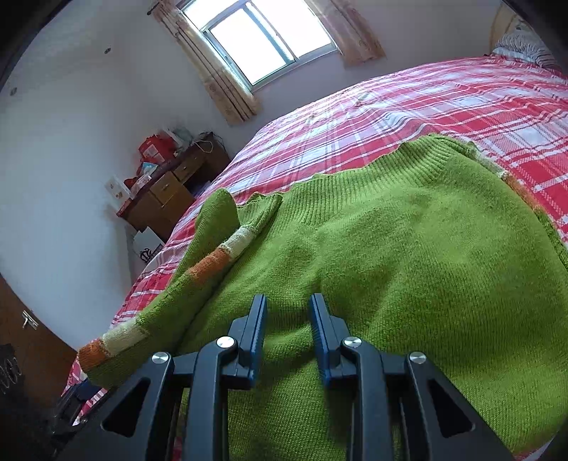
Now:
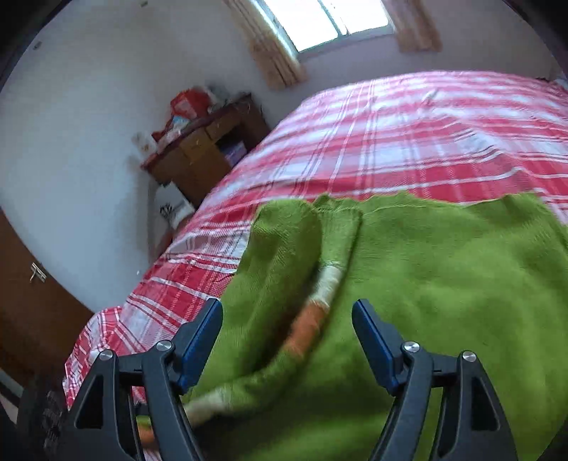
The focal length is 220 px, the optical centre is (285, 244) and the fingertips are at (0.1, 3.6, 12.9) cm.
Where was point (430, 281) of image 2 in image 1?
[327, 221]
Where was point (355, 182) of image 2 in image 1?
[283, 180]
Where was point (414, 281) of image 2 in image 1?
[313, 225]
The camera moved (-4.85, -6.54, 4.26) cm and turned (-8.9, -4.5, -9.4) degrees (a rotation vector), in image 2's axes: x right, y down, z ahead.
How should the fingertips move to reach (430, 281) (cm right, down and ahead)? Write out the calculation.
Match in image 1: (327, 221)
Lens distortion: too large to triangulate
Depth ≈ 12.8 cm
Right of the camera ≈ 10.2 cm
Down from the camera ≈ 2.6 cm
Offset = (right, down, depth) − fingertips = (10.2, 2.6, 12.8) − (0.1, 3.6, 12.9) = (10.1, -1.0, -0.1) cm
Would the fingertips close on that exact spot? no
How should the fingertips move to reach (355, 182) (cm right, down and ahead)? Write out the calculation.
Match in image 1: (283, 180)
Lens distortion: too large to triangulate
Depth ≈ 26.7 cm
Right of the camera ≈ 9.1 cm
Down from the camera ≈ -8.0 cm
Offset = (right, down, depth) − fingertips = (9.1, -8.0, 26.7) − (0.1, 3.6, 12.9) = (9.0, -11.6, 13.8) cm
Would the fingertips close on that exact spot? no
